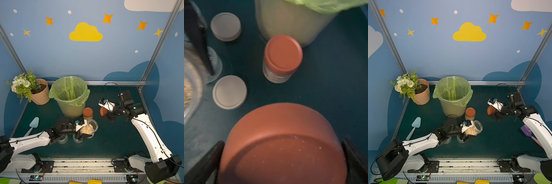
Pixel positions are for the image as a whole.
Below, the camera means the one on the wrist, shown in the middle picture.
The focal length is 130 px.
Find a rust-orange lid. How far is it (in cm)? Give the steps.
Location: (282, 159)
Opposite edges: (223, 150), (342, 150)
Apparent span = 342 − 223 = 119 px
Physical span ≈ 6.9 cm
Distance = focal length × physical span / apparent span = 130 × 6.9 / 119 = 7.5 cm
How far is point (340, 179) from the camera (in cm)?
8.0
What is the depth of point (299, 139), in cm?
6.8
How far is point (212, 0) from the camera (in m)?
0.414
